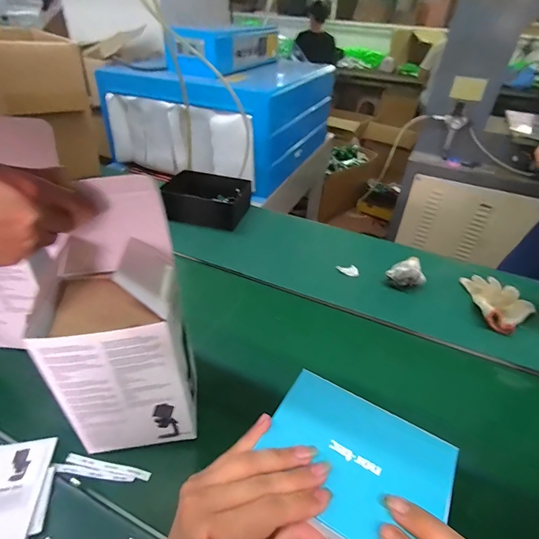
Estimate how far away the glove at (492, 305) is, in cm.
80.7
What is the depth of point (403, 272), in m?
0.820
